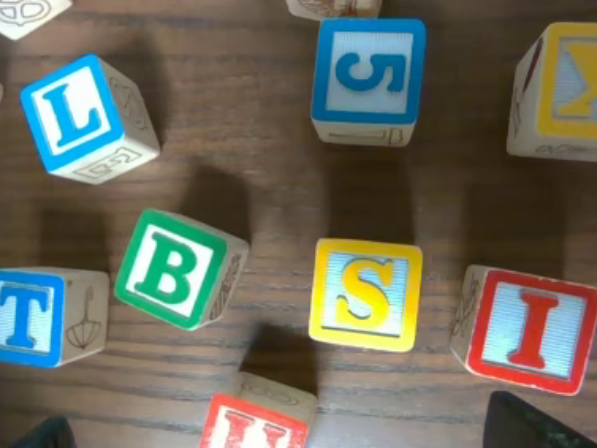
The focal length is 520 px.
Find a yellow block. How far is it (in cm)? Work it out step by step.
Position in the image: (366, 292)
Edge pixels: (313, 289), (419, 300)
Apparent size = sqrt((419 - 313)^2 + (300 - 289)^2) = 107 px
Actual size: about 3.0 cm
Distance from the camera = focal length * actual size / apparent size = 520 * 3.0 / 107 = 14.6 cm
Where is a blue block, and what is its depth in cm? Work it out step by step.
Position in the image: (24, 295)
Edge pixels: (20, 363), (26, 272)
Apparent size = sqrt((26 - 20)^2 + (363 - 272)^2) = 91 px
Actual size: about 3.0 cm
Distance from the camera = focal length * actual size / apparent size = 520 * 3.0 / 91 = 17.1 cm
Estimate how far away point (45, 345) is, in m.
0.167
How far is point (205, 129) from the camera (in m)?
0.187
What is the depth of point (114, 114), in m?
0.161
